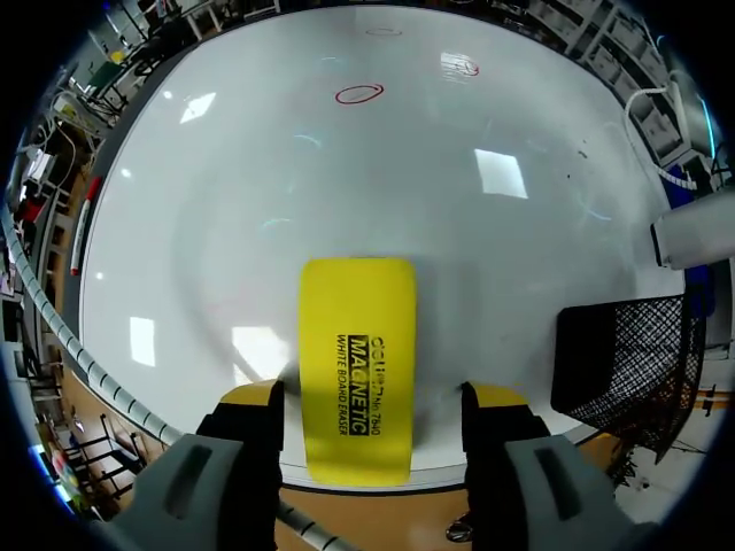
Query: depth check: point (200, 270) vs the eraser @ (357, 367), which is farther
Answer in a sentence.
Result: Between point (200, 270) and the eraser @ (357, 367), the one lying at greater depth is point (200, 270).
Query: For the log: distance between point (281, 304) and the eraser @ (357, 367)? (in cm) Answer in a sentence.
Result: Going straight from point (281, 304) to the eraser @ (357, 367) covers 5.7 centimeters.
Query: Along the optical axis, what's the offset from point (281, 304) to point (423, 82)? (in cm) Answer in a sentence.
Result: Seen from the camera, point (423, 82) lies further off than point (281, 304) by about 2.8 centimeters.
Query: What's the depth to point (371, 153)? (in cm) Answer in a sentence.
Result: Point (371, 153) appears at a camera distance of 13.8 centimeters.
Query: What's the camera's distance to point (542, 346)? (in cm) Answer in a sentence.
Result: Seen from the camera, point (542, 346) lies at a depth of 12.1 centimeters.
Query: From point (371, 153), how far is point (423, 82)? (in cm) Answer in a sentence.
Result: The distance from point (371, 153) to point (423, 82) is 10.0 centimeters.
Query: What's nearer the camera in this picture, point (277, 241) or point (349, 377)? Answer in a sentence.
Result: Between point (349, 377) and point (277, 241), the nearer to the camera turns out to be point (349, 377).
Query: Tell me the distance between point (200, 270) and point (542, 346). (in cm) Answer in a sentence.
Result: A straight line from point (200, 270) to point (542, 346) would be 22.2 centimeters long.
